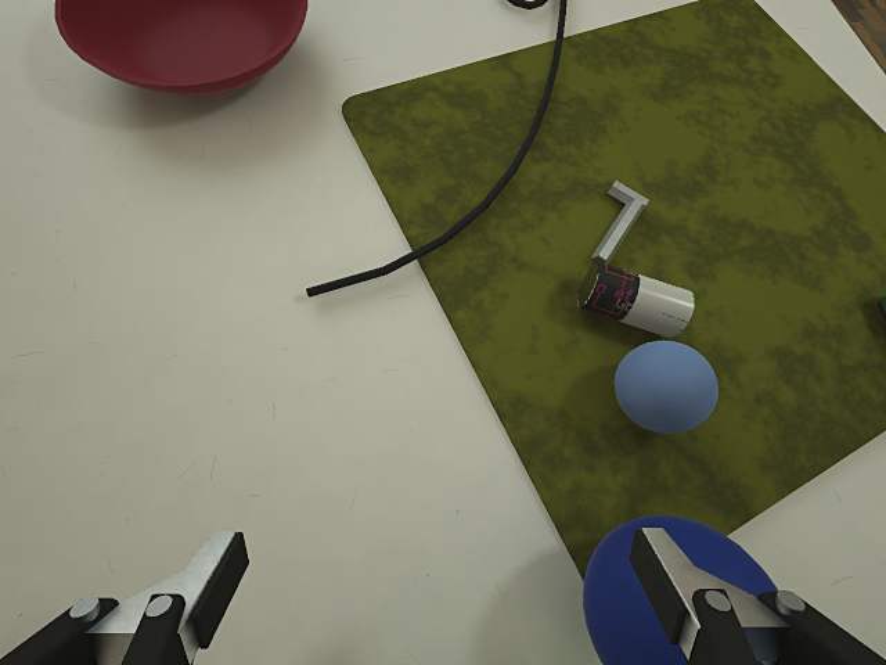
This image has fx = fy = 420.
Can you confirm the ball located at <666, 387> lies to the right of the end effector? yes
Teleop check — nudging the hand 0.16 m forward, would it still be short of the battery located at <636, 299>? no
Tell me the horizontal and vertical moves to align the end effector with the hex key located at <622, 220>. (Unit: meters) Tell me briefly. Slide 0.11 m to the right and 0.06 m up.
